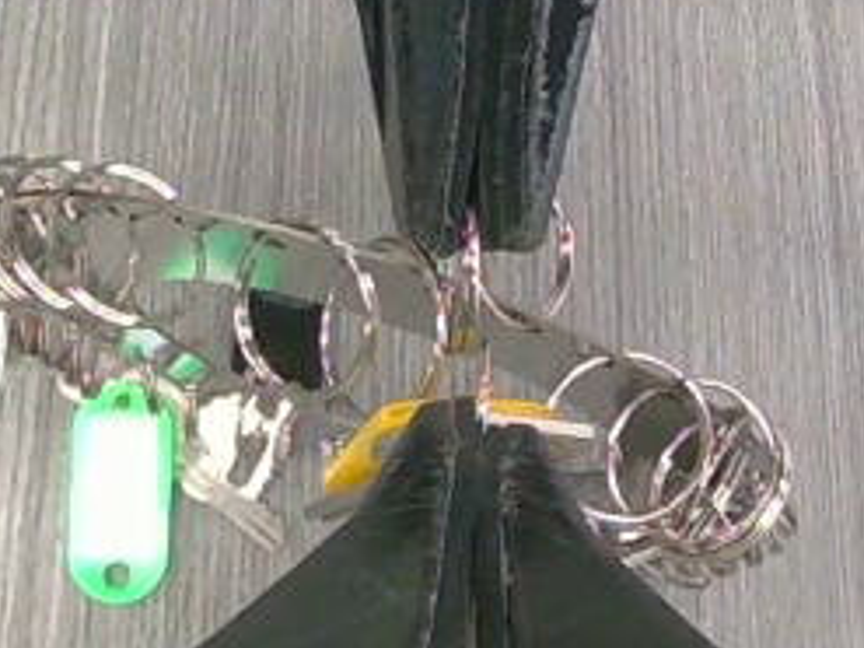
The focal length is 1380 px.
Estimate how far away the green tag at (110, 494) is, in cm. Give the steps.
Physical size ~ 2.3 cm
Endpoints: (67, 492), (172, 499)
Size in pixels = sqrt((172 - 67)**2 + (499 - 492)**2) = 105 px
Distance = focal length * physical size / size in pixels = 1380 * 2.3 / 105 = 30.2 cm
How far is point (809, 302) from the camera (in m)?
0.37
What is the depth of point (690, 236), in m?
0.37
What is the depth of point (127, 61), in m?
0.34
